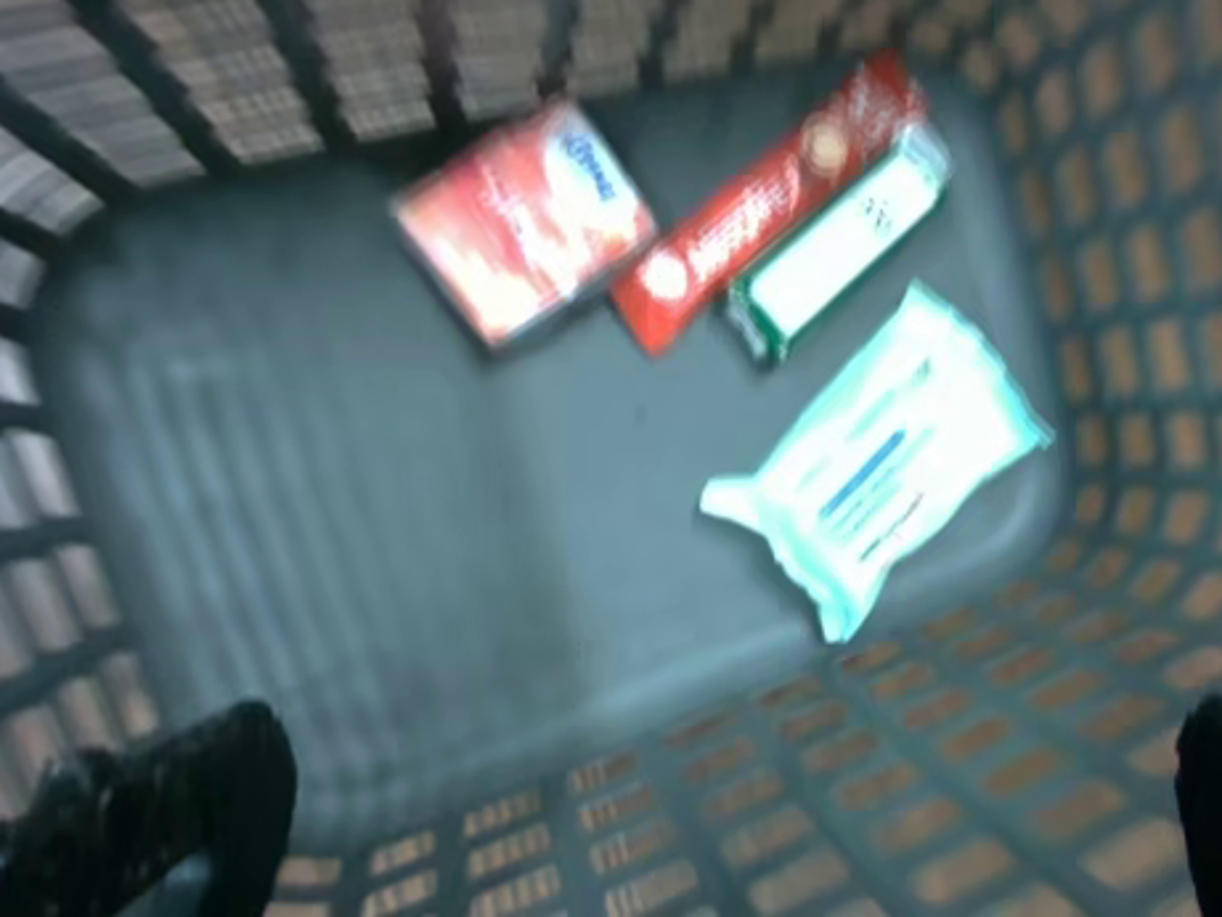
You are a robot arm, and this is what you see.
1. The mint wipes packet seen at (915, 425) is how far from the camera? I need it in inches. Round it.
13 inches
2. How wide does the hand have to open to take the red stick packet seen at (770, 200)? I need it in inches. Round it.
1 inch
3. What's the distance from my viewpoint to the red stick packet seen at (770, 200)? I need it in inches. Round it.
13 inches
